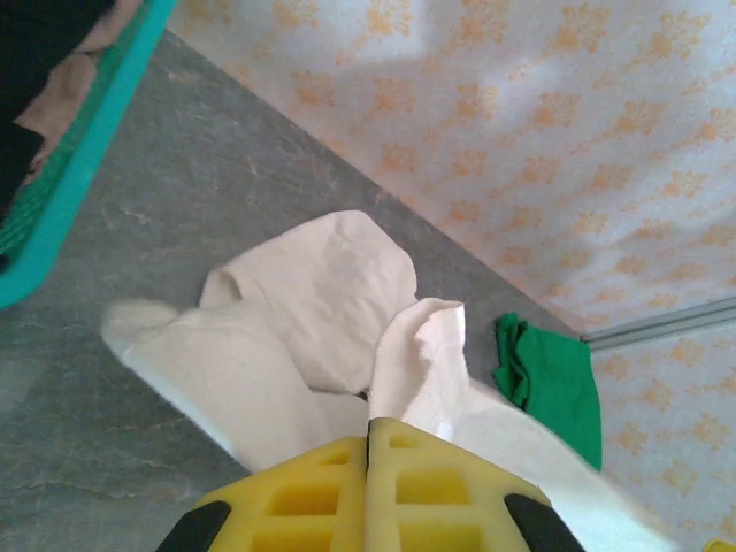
Query: If I'm looking through this camera, how far away is the cream t-shirt at [311, 299]? No need to be exact. Tell me briefly.
Result: I'd say 44 centimeters.
Query: How far away from the viewer does the spot at pixel [315, 328] sit? No need to be exact. Tell me briefly.
Result: 43 centimeters or so.
Query: Using depth, how far is the cream t-shirt at [311, 299] from the spot at pixel [674, 274]? No need to be exact. Tell me briefly.
Result: That's roughly 65 centimeters.
Query: please estimate depth for the spot at pixel [165, 292]
No need to be exact. Tell me briefly.
Result: I'd estimate 36 centimeters.
Query: Assess if the spot at pixel [606, 79] is at a larger distance from the camera than the spot at pixel [674, 274]. Write 1 for yes and 0 for no.
Result: 0
Query: What's the camera depth reading for the spot at pixel [385, 104]? No need to be exact. Tell me briefly.
Result: 54 centimeters.
Query: Guess how far the spot at pixel [236, 70] is from the lens. No need to be exact. Tell me briefly.
Result: The spot at pixel [236, 70] sits about 50 centimeters away.
